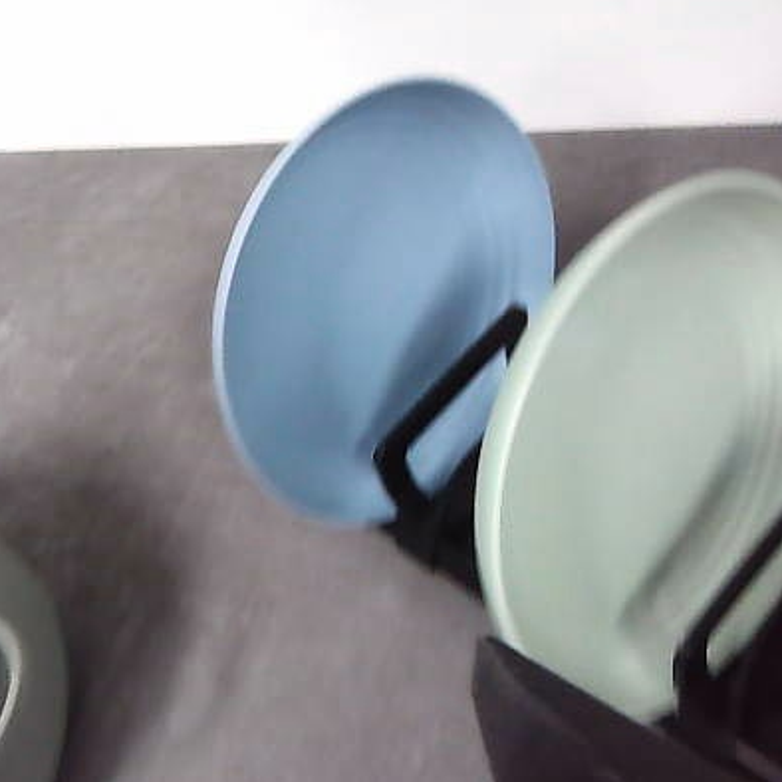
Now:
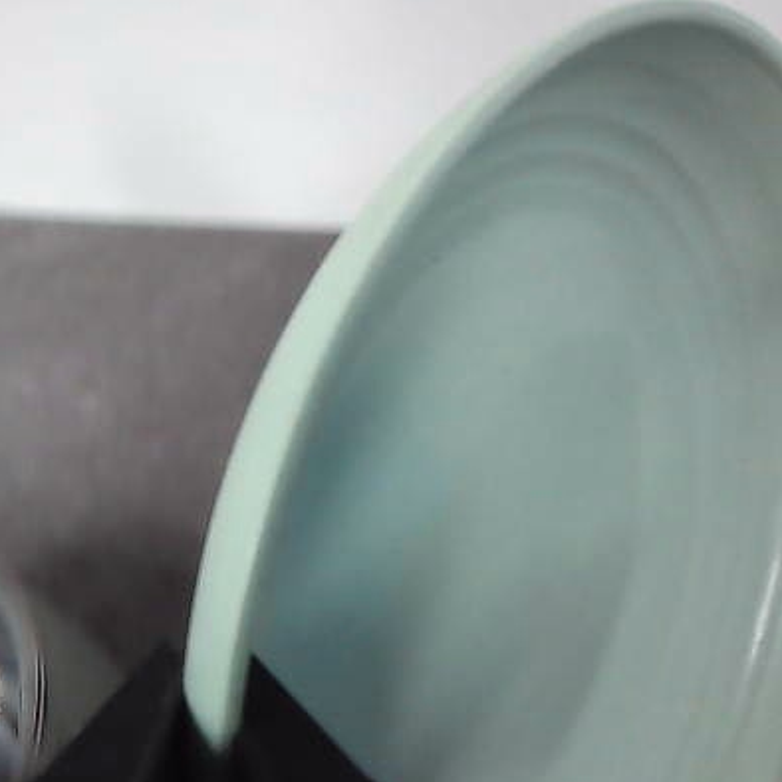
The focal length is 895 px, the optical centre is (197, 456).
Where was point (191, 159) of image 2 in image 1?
[91, 80]
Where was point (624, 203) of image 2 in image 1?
out of view
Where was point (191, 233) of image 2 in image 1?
[97, 159]
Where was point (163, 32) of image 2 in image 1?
out of view
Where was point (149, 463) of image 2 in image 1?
[62, 381]
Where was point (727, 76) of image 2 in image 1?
out of view
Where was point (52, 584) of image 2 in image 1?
out of view
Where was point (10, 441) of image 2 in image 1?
out of view
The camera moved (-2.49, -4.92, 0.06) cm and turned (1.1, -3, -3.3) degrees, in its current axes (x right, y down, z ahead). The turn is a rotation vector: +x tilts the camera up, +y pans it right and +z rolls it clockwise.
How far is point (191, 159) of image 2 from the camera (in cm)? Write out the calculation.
Match in image 1: (91, 80)
Lens distortion: small
Corrected for the turn = (91, 80) rotated by (-1.1, 3, 3.3) degrees = (160, 98)
Shift in y = 98 - 159 = -61 px
Pixels from centre = 98 - 456 = -358 px
Depth = (focal length * move down - pixels from centre * move ahead) / shift = (895 * (-4.92) - (-358) * 0.06) / (-61) = (-4403.4 - (-21.48)) / (-61) = -4381.92 / (-61) = 71.8 cm
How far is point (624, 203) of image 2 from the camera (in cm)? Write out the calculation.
Match in image 1: out of view, so can't triangulate
Depth ≈ 15.1 cm
